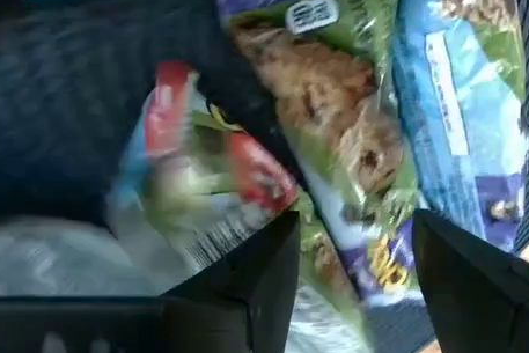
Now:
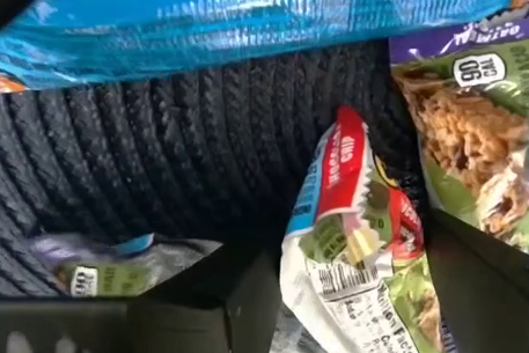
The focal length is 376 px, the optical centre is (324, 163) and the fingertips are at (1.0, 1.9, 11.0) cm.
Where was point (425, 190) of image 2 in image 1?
[289, 150]
